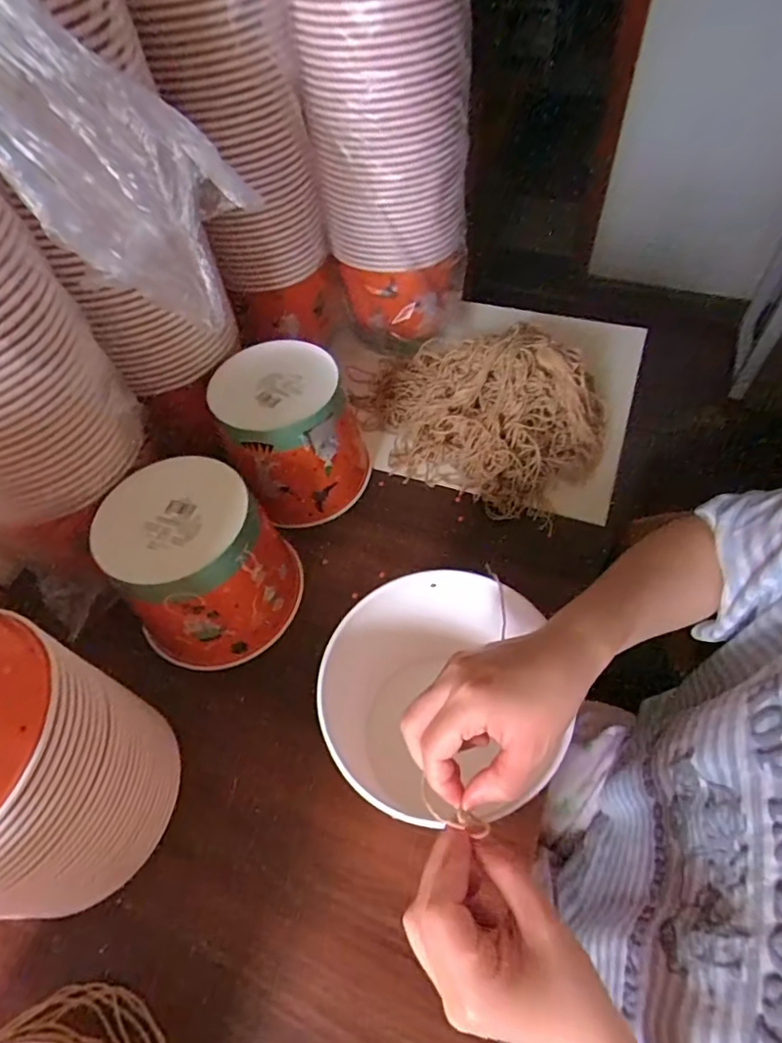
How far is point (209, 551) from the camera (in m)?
0.430
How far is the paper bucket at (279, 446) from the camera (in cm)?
57.8
